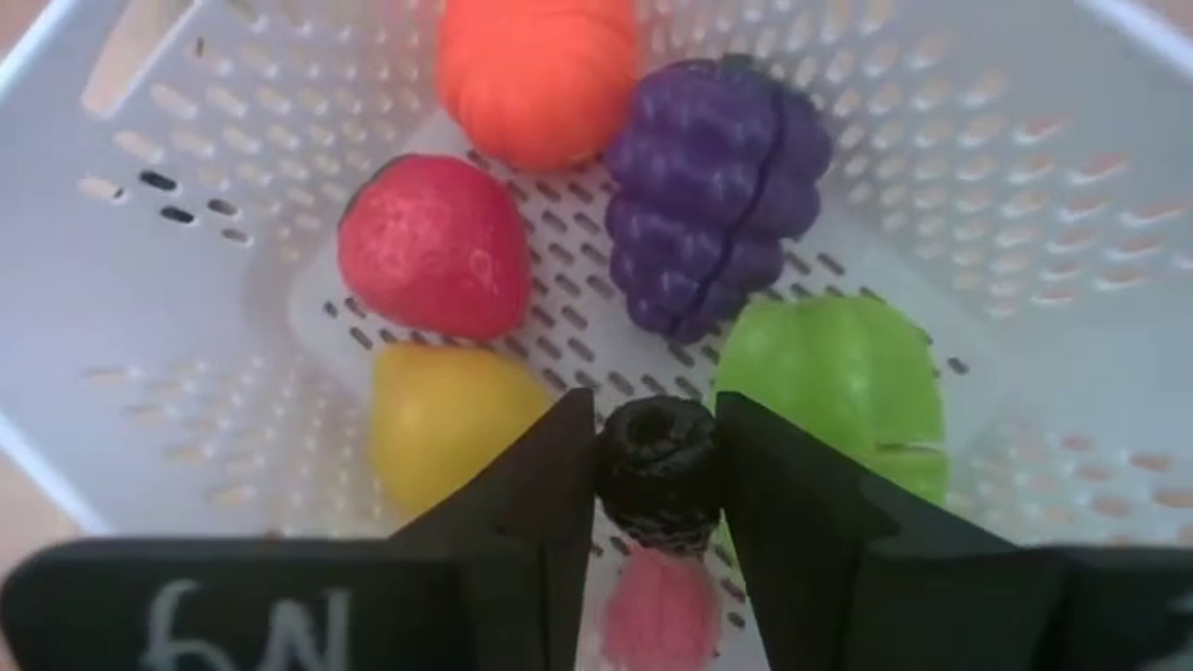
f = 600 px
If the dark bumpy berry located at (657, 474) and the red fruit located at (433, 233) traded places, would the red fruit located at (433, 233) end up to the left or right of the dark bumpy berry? right
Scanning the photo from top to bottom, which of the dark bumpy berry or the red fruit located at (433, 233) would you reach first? the red fruit
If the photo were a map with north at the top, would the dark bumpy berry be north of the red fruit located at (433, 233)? no
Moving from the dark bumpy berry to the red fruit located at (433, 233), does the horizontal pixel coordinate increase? no
